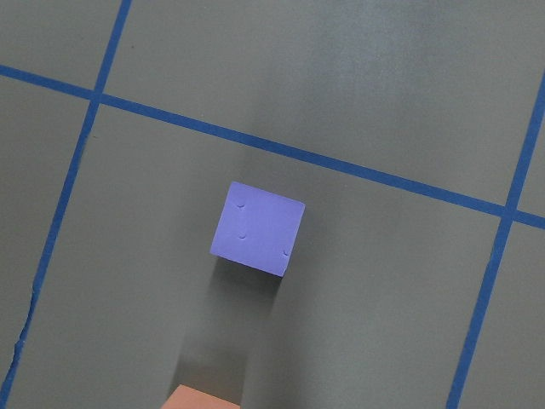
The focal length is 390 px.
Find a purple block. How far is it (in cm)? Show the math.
Position in the image: (258, 226)
Opposite edges: (221, 217), (294, 240)
Span in the image = √((294 - 221)² + (240 - 217)²) = 77 px
Real span ≈ 6.1 cm
Distance from the camera = focal length · real span / span in the image = 390 · 6.1 / 77 = 30.9 cm
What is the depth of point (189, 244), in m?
0.378
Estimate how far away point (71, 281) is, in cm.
38.7
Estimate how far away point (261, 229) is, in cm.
31.1
